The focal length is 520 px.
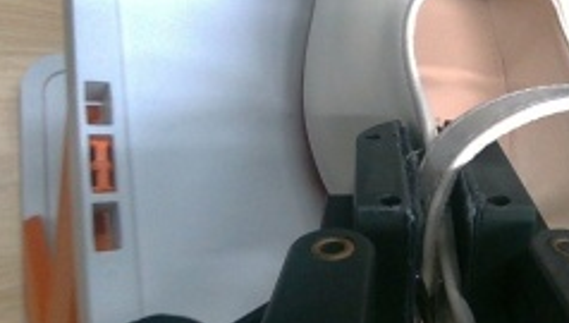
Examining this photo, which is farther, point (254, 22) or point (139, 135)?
point (254, 22)

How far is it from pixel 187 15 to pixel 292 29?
0.108 feet

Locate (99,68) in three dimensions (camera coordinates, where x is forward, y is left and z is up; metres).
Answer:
(0.123, 0.040, 0.021)

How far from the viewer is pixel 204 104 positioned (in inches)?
5.34

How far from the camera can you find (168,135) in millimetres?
128

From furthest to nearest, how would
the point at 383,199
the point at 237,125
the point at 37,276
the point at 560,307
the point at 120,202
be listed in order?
the point at 37,276
the point at 237,125
the point at 120,202
the point at 383,199
the point at 560,307

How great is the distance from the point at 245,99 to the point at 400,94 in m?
0.047

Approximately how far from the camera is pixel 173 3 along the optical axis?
13.8cm

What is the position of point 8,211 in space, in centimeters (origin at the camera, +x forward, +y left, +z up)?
(26.4, 12.5, -2.3)

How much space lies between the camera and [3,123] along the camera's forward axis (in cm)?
27.3

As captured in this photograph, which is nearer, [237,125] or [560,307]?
[560,307]

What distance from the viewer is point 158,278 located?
0.386 feet

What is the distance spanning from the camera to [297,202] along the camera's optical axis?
0.137 m

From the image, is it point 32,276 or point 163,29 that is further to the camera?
point 32,276

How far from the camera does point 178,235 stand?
123 millimetres

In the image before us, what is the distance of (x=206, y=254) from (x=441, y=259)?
2.39 inches

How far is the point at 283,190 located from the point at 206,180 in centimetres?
1.9

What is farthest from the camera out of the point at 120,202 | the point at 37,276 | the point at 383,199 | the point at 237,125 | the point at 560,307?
the point at 37,276

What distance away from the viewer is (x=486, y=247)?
7.5cm

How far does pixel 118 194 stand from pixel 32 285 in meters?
0.154

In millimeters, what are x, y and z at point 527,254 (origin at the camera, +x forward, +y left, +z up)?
(69, -34, -13)

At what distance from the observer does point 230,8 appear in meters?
0.147

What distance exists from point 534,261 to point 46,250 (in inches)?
8.90
